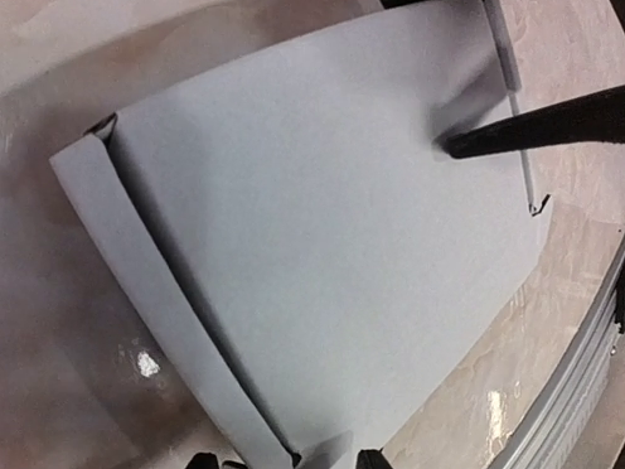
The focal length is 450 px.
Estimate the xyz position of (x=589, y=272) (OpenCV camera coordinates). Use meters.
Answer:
(0.205, 0.026, 0.286)

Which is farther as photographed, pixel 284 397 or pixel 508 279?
pixel 508 279

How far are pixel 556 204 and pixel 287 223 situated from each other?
203mm

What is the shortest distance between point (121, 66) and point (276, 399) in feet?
0.249

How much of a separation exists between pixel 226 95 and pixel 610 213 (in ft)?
1.159

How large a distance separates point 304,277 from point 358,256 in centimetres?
1.4

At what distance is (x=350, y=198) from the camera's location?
91mm

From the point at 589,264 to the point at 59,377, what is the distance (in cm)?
32.7

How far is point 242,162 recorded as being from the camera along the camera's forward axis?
7.5 centimetres

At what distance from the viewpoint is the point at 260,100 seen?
0.076m

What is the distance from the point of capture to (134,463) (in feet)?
0.309

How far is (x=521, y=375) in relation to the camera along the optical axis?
0.226m

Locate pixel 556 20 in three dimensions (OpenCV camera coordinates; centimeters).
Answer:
(14.5, -12.6, 21.6)

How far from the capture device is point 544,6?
205 mm

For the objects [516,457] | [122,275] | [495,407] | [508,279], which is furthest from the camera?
[516,457]

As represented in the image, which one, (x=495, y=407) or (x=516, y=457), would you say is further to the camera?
(x=516, y=457)

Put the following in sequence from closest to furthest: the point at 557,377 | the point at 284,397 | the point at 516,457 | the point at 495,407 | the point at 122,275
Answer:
1. the point at 122,275
2. the point at 284,397
3. the point at 495,407
4. the point at 516,457
5. the point at 557,377

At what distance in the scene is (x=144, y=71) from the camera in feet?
0.285

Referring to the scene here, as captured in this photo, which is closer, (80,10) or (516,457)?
(80,10)

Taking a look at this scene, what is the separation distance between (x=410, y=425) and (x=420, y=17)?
0.143 m

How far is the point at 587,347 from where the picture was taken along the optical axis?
1.031ft

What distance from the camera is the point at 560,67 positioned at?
0.720 feet

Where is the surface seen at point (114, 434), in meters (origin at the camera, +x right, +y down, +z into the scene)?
(-0.046, 0.047, 0.091)
